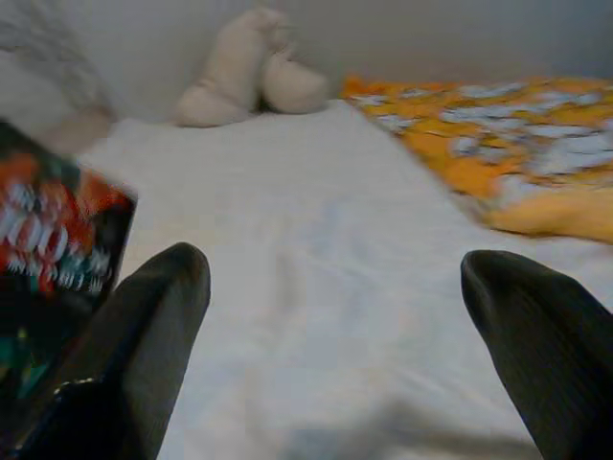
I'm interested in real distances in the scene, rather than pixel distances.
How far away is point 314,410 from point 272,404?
0.108ft

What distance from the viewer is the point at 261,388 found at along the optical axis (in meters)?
0.312

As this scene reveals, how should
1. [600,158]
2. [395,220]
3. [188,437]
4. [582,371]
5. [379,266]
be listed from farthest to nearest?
[600,158]
[395,220]
[379,266]
[188,437]
[582,371]

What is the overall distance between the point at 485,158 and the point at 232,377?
1.862 feet

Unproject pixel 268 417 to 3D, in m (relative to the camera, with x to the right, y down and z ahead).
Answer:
(-0.028, 0.143, 0.293)

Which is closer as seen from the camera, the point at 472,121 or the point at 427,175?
the point at 427,175

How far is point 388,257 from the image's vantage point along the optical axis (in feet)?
1.483

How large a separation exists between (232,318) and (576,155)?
653 mm

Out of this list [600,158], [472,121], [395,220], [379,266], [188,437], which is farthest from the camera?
[472,121]

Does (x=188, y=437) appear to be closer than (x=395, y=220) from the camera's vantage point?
Yes

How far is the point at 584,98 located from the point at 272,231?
3.258ft

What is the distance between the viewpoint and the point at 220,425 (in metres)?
0.291

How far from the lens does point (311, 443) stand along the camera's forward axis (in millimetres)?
278

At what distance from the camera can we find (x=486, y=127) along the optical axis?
0.865 meters

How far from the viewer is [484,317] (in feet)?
0.306

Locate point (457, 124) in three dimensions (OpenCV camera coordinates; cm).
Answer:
(35.7, -24.3, 91.2)

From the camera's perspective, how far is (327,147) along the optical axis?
0.854m

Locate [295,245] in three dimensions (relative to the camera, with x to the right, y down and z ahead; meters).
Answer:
(-0.013, 0.024, 0.493)

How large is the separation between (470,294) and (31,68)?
121.8cm

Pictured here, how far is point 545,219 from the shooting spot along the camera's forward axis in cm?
45.1

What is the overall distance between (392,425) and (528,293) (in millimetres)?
246

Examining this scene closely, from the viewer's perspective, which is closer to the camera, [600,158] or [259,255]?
[259,255]

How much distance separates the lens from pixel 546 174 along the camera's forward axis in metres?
0.602
